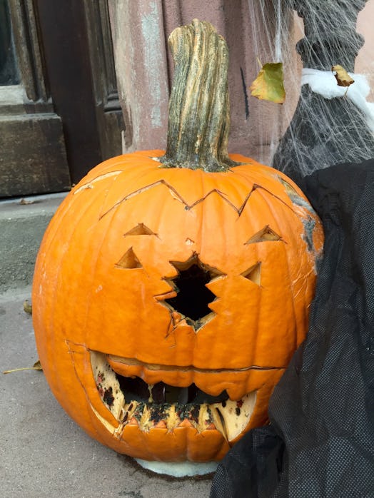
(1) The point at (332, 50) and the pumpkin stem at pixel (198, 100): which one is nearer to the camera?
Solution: the pumpkin stem at pixel (198, 100)
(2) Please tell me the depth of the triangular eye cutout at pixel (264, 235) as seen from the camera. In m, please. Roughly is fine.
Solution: 0.76 meters
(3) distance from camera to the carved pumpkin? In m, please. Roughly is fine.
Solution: 0.74 meters
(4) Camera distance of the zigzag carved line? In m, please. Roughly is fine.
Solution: 0.75 meters
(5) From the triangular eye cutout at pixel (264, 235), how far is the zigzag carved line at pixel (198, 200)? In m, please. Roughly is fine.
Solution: 0.08 meters
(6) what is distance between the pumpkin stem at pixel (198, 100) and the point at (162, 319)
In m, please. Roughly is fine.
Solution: 0.25 meters
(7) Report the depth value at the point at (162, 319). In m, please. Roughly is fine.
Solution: 0.73 meters
